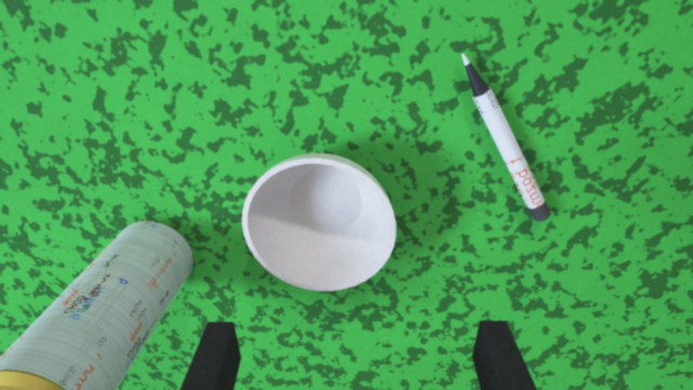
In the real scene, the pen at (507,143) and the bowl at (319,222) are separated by 123 mm, point to point.
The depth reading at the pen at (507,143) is 254 mm.
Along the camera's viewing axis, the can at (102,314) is 233 mm out.
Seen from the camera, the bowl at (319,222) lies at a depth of 296 mm.
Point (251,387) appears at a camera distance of 380 mm.
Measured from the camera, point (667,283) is 300 mm away.
